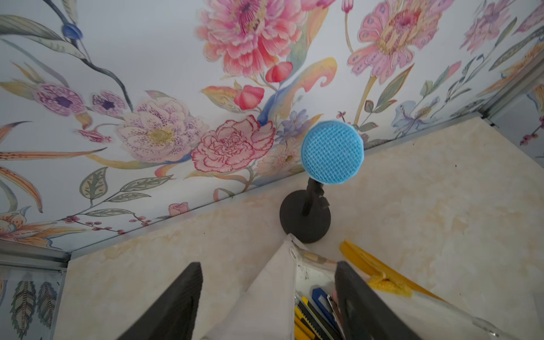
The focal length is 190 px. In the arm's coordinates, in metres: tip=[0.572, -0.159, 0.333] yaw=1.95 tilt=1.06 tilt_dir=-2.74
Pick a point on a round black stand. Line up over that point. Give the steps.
Round black stand: pixel (308, 228)
Spot straight below the gripper: (278, 295)
Error right in the picture ≈ 0.067 m
Error up in the picture ≈ 0.110 m
Picture right, in the arm's axes = (cos(yaw), sin(yaw)) = (cos(1.95), sin(1.95)) = (-0.370, 0.929)
Picture up, in the arm's axes = (-sin(yaw), cos(yaw)) = (-0.929, -0.370)
Move = error right × picture right + error up × picture up = 0.067 × (-0.370, 0.929) + 0.110 × (-0.929, -0.370) = (-0.127, 0.022) m
Target = tip + move = (0.572, -0.159) + (-0.127, 0.022) = (0.445, -0.137) m
Length of the move = √((-0.127)² + 0.022²) = 0.129 m
Lined up before the move (within 0.02 m)? 0.129 ≥ 0.02, so no
